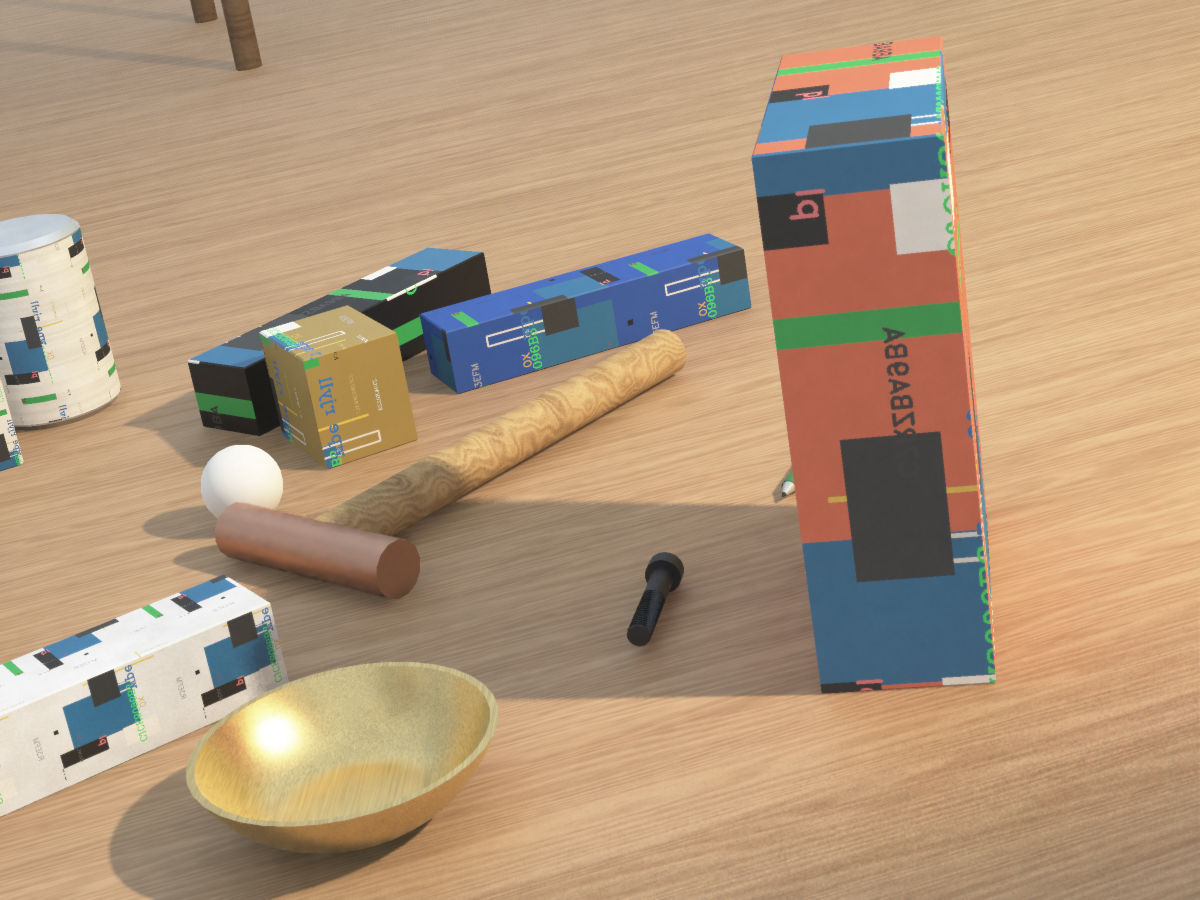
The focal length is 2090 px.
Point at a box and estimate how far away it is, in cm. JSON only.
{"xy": [877, 365], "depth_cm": 72.9}
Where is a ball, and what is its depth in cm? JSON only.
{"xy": [241, 479], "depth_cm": 100.2}
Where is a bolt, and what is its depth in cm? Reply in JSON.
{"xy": [654, 595], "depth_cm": 85.7}
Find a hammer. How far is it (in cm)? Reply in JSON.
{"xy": [436, 481], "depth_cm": 99.0}
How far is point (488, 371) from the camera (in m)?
1.158
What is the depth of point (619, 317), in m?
1.181
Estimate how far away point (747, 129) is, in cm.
161.3
